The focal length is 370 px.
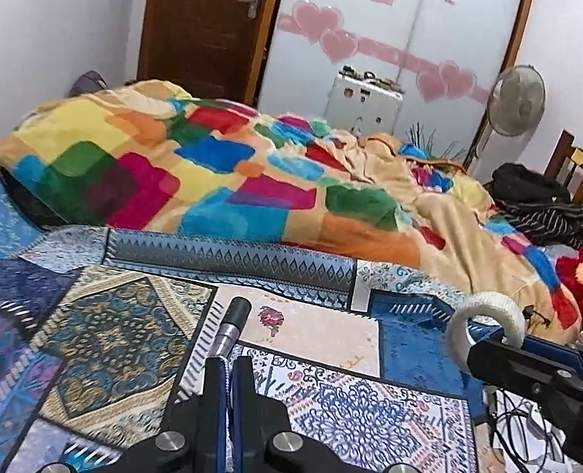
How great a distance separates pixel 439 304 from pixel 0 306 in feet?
1.97

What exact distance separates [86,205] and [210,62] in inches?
89.76

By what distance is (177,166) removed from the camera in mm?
672

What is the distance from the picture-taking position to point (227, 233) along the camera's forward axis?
1.820ft

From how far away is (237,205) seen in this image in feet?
1.94

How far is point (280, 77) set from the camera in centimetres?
197.4

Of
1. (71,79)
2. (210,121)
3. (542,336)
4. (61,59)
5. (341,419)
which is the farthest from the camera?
(71,79)

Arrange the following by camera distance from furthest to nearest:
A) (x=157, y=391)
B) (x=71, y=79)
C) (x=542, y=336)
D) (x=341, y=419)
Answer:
(x=71, y=79) → (x=542, y=336) → (x=341, y=419) → (x=157, y=391)

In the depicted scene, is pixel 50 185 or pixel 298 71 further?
pixel 298 71

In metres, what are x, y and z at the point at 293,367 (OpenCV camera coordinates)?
(0.005, 0.141, 0.384)

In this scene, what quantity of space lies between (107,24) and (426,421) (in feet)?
8.42

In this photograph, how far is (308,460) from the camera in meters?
0.07

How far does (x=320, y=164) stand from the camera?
88.7 centimetres

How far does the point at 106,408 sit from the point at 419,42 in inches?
89.75

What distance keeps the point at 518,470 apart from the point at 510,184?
114.9cm

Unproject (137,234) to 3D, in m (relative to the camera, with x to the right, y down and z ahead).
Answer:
(-0.247, -0.007, 0.560)

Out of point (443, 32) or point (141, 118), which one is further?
point (443, 32)

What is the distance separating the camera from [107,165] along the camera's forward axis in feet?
1.93

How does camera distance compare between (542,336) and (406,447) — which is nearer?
(406,447)

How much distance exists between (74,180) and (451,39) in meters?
2.19

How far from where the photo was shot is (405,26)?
1.83m

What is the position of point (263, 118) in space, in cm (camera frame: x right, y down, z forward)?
(-7.7, -36.0, 108.5)

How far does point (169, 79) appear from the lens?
98.91 inches
